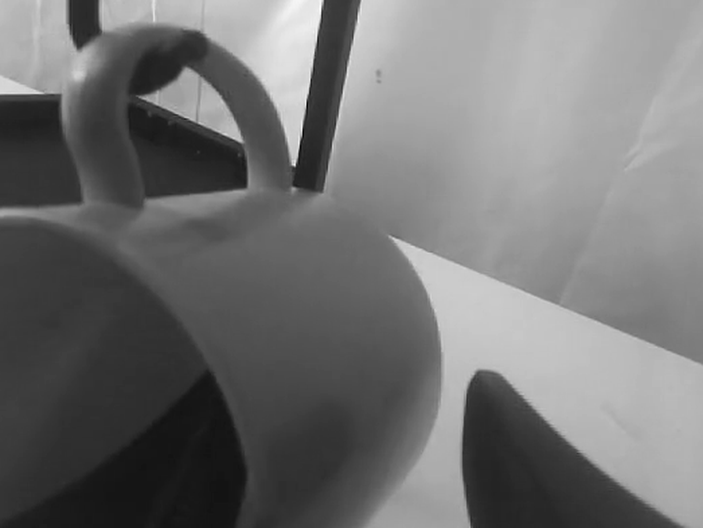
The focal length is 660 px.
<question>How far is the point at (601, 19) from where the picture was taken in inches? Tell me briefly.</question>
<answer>It's about 18.6 inches away.</answer>
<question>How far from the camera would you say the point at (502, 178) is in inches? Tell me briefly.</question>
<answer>Approximately 22.8 inches.</answer>
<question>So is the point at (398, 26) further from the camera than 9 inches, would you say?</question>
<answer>Yes</answer>
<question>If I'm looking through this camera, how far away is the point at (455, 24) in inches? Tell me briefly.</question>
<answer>Roughly 20.4 inches from the viewpoint.</answer>
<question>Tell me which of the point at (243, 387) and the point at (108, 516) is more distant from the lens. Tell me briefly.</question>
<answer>The point at (243, 387), I'd say.</answer>
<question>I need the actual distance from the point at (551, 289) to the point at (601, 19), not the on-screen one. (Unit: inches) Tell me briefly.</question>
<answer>Roughly 9.7 inches.</answer>
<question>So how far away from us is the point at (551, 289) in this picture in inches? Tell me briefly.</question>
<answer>That's 24.3 inches.</answer>
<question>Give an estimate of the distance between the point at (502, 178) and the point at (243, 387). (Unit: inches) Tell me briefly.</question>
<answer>Roughly 20.3 inches.</answer>
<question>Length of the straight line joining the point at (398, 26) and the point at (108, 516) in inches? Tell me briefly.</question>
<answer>About 20.5 inches apart.</answer>
